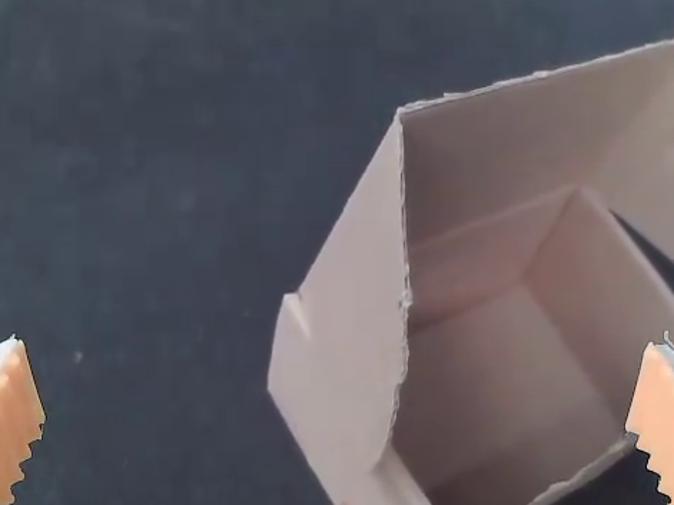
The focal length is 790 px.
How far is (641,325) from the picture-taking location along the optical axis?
38.0 centimetres

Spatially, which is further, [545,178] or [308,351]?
[545,178]

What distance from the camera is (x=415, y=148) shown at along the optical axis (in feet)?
0.855

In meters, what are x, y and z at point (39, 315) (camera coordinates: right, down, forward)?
(-0.159, 0.034, 0.394)

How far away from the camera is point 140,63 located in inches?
20.49

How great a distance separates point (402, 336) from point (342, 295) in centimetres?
5.9

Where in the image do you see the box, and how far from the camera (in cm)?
(521, 349), 43.5 cm

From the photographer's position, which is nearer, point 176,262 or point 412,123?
point 412,123

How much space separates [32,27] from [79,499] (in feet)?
1.172

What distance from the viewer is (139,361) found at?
0.390m

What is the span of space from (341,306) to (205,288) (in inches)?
6.31

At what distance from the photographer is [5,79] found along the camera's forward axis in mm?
491

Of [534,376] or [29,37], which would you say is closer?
[534,376]

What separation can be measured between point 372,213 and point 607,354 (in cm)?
22.6

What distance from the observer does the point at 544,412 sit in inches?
16.24

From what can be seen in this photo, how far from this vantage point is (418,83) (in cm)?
55.6

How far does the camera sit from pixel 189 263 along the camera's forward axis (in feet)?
1.413

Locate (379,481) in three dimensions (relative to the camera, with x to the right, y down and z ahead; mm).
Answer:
(17, 89, 297)
